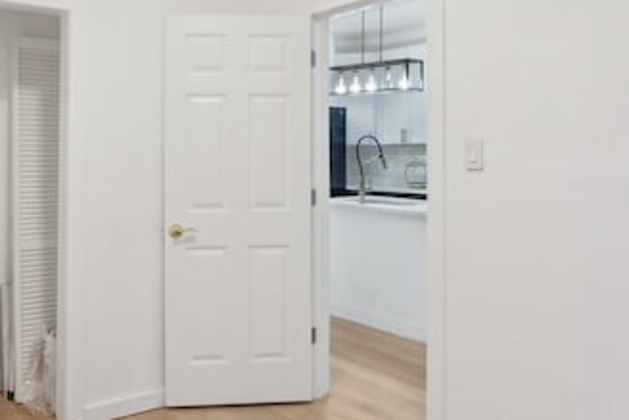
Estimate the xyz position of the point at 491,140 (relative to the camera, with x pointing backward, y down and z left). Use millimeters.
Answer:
(-2630, -288, -707)

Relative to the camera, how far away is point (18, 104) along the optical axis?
3420 mm

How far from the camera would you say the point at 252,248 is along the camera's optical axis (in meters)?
3.46

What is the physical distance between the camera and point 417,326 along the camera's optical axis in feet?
15.7

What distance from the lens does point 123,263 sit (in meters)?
3.28

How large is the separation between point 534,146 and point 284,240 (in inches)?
57.6

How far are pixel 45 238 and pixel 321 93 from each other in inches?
70.5

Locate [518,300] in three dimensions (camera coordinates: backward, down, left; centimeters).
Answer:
(-261, 33, -78)

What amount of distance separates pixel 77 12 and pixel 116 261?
4.24ft

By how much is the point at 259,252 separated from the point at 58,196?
113 cm

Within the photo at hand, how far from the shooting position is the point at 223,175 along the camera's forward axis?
3.38 meters

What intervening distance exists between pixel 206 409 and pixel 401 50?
4652 mm

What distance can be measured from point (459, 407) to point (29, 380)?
2238mm

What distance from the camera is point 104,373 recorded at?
3249mm

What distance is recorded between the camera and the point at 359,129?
712cm

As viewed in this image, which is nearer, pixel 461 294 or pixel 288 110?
pixel 461 294

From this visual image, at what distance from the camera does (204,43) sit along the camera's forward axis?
3.30 metres

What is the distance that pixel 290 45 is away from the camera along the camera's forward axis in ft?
11.1

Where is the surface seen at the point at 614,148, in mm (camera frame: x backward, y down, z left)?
(-2278, -221, -1016)

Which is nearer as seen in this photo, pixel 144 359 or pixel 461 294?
pixel 461 294

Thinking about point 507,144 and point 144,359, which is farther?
point 144,359
